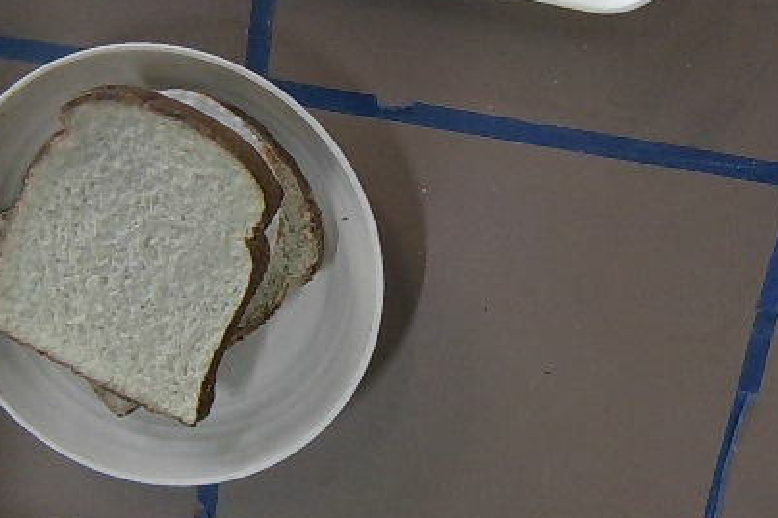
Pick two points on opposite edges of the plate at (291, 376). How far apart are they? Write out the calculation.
True span ≈ 20.0 cm
Edges: (159, 45), (159, 484)
Span in the image = 484 - 45 = 439 px
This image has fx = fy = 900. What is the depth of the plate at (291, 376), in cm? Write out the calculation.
Distance = focal length · true span / span in the image = 900 · 20.0 / 439 = 41.0 cm
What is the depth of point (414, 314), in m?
0.418
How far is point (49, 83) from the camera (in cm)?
37.9
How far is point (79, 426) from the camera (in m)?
0.419
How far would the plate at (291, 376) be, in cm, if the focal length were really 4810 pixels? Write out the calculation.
Distance = focal length · true span / span in the image = 4810 · 20.0 / 439 = 219.1 cm
